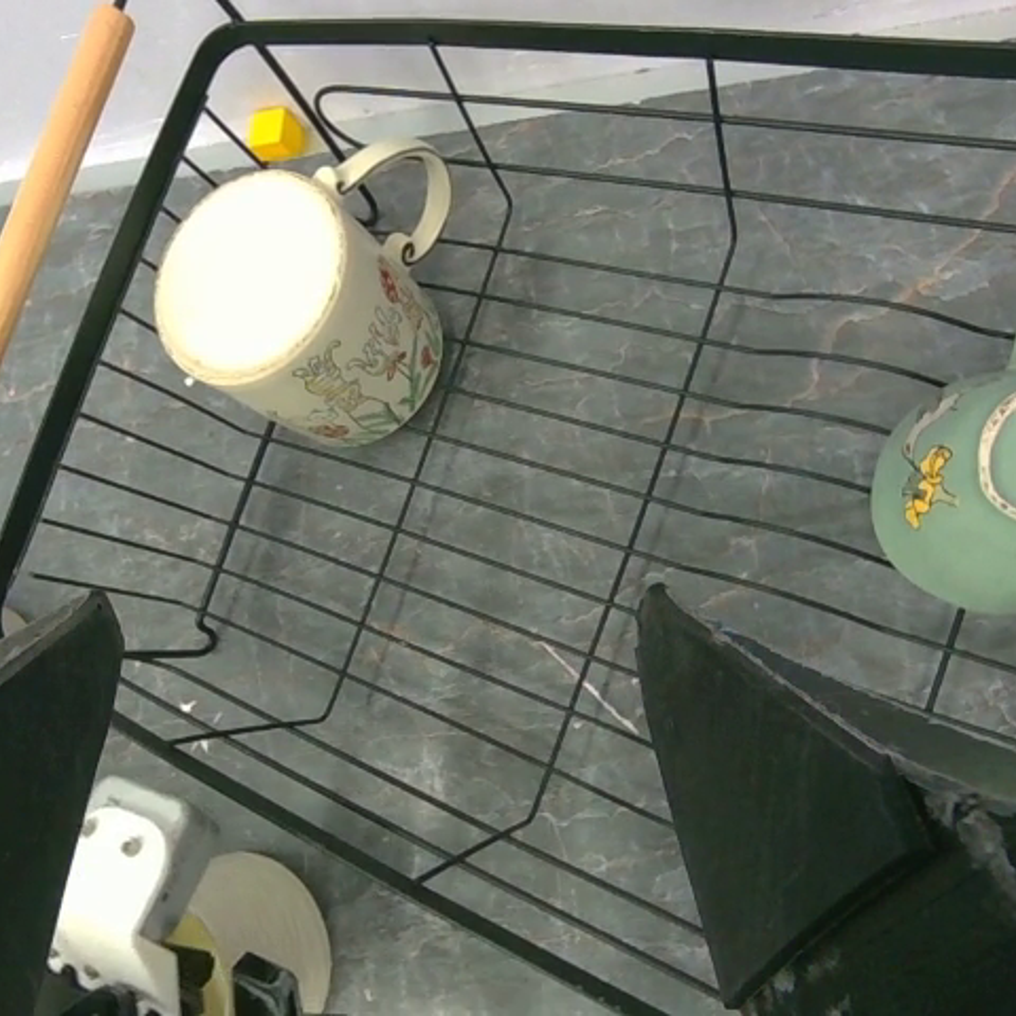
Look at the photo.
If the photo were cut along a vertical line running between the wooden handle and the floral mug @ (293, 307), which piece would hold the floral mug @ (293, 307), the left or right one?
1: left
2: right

2: right

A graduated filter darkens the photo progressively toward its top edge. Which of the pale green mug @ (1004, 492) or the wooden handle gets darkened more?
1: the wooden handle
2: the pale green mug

1: the wooden handle

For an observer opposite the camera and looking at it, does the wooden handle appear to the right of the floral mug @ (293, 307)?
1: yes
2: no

1: yes

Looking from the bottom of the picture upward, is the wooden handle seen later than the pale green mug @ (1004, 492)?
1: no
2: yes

2: yes

